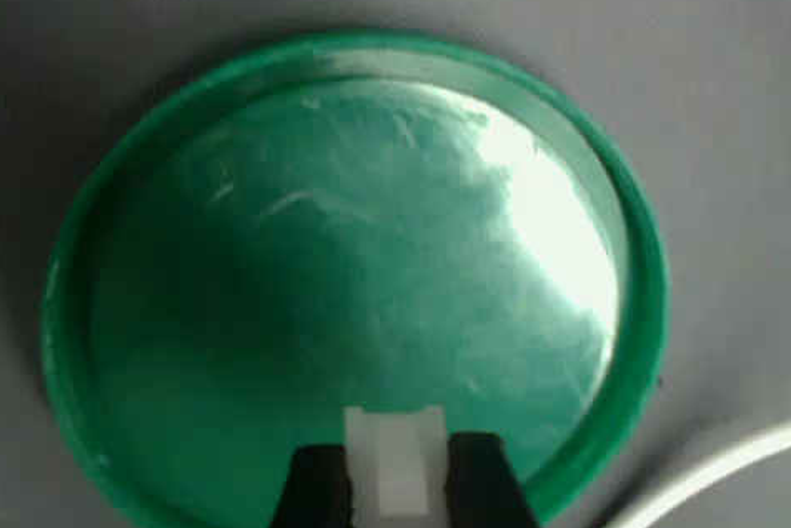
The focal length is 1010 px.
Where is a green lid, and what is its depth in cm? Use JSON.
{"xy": [333, 290], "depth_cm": 14.2}
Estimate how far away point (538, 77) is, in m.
0.133
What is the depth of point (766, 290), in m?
0.149
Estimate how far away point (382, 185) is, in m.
0.136
